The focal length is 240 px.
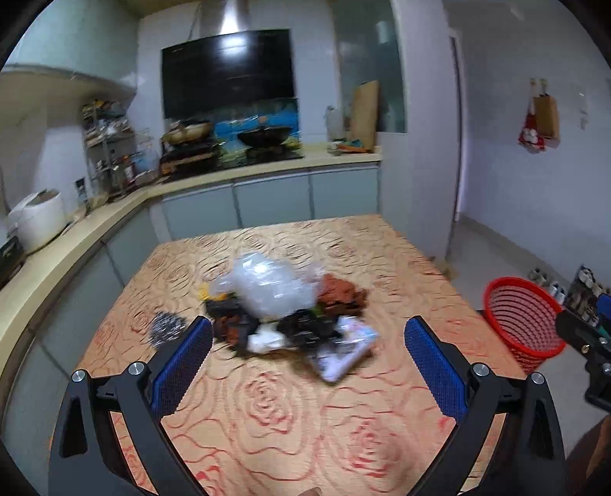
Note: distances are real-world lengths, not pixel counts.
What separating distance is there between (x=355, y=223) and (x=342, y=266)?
0.21m

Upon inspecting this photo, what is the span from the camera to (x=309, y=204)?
1180mm

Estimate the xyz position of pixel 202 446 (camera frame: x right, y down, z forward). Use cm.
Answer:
(-10.6, 20.1, 16.2)

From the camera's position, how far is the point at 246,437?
0.18 metres

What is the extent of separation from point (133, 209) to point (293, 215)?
0.77 m

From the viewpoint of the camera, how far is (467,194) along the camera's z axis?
2.03m

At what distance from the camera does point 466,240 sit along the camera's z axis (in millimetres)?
1830

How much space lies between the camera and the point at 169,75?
3.320 feet

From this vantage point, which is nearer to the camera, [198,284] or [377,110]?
[198,284]

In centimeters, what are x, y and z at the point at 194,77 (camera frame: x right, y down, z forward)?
(-68.2, -105.6, 107.7)

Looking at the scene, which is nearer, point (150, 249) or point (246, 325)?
point (246, 325)

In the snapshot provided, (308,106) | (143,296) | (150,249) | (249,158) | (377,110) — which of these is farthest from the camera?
(308,106)

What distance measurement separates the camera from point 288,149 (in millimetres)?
1436

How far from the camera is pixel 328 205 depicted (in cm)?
120.6

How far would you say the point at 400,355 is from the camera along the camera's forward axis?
10.08 inches

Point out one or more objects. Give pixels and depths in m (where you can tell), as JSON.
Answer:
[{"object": "clear crumpled plastic bag", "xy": [271, 285]}, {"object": "brown rag", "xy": [342, 292], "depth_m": 0.310}, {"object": "kitchen counter", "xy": [94, 232]}, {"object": "white printed wrapper", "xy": [346, 350], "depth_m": 0.234}, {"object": "rice cooker", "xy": [36, 225]}, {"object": "red mesh basket", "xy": [520, 318]}]

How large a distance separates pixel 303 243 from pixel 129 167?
49.96 inches

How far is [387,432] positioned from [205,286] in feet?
1.16
